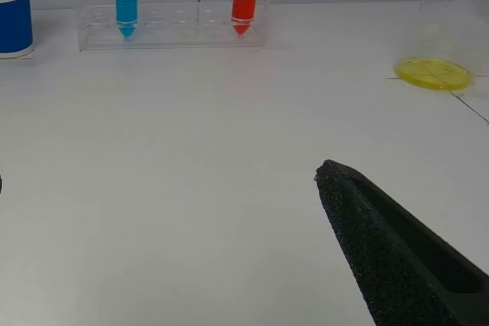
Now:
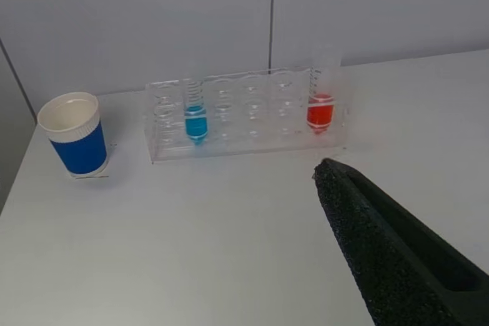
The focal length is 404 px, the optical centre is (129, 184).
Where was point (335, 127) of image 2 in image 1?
[257, 27]
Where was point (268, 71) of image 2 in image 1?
out of view
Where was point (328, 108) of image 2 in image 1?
[252, 1]
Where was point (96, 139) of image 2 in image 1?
[23, 10]
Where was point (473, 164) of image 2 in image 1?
[372, 58]
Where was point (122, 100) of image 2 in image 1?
[55, 12]
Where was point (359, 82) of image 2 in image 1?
[278, 10]
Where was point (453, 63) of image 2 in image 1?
[355, 5]
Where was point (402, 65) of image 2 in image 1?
[315, 4]
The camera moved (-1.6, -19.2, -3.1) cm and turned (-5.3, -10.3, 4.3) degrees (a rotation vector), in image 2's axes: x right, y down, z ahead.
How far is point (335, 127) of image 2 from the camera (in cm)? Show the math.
Same point in image 1: (257, 27)
Lens distortion: small
Corrected for the turn = (257, 27) rotated by (5.3, 10.3, -4.3) degrees = (335, -46)
Disparity in y = -46 − 127 = -173 px
Pixels from centre = -46 − 184 = -230 px
Depth = (focal length × move down − pixels from centre × move ahead) / disparity = (404 × (-19.2) − (-230) × (-3.1)) / (-173) = (-7756.8 − 713) / (-173) = -8469.8 / (-173) = 49.0 cm
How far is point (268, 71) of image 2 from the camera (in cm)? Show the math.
Same point in image 1: out of view, so can't triangulate
Estimated depth ≈ 61.3 cm
